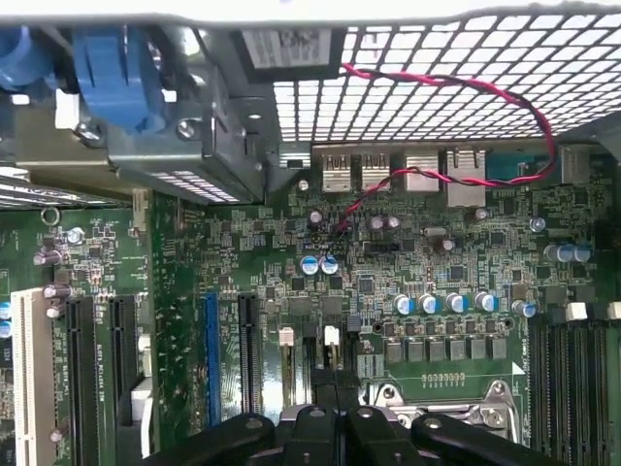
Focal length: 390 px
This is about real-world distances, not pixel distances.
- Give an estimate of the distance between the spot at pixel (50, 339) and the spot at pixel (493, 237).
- 22.3 centimeters.
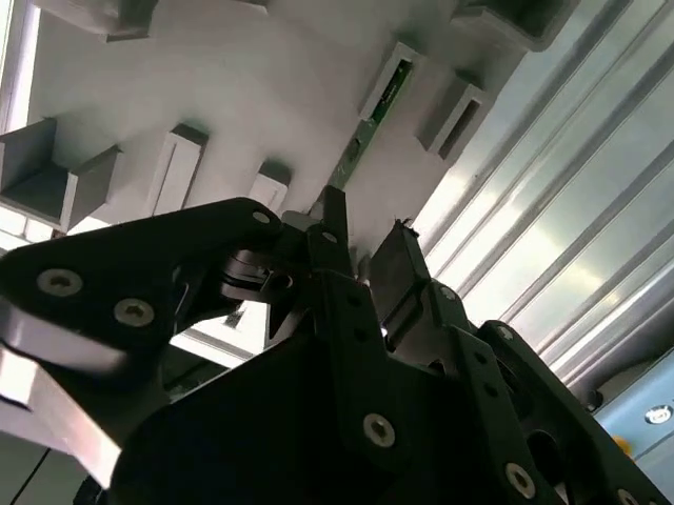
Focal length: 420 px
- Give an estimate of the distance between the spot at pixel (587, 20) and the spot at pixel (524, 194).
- 8.8 centimeters.
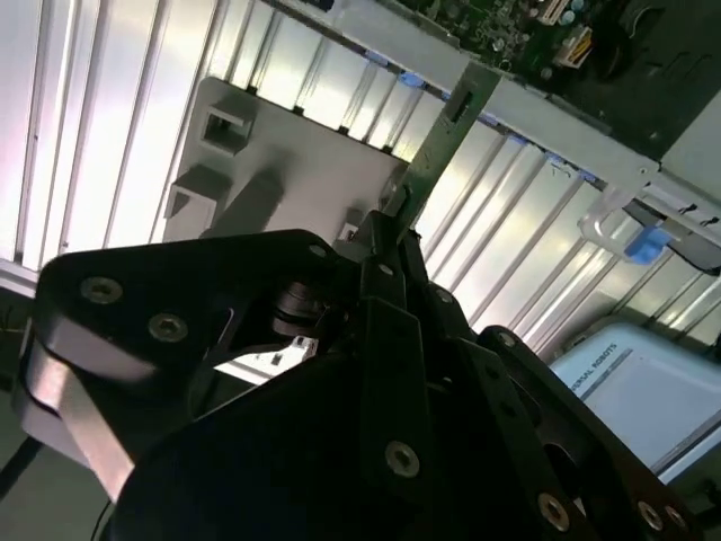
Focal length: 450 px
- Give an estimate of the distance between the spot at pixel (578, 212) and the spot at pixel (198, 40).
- 34.7 centimeters.
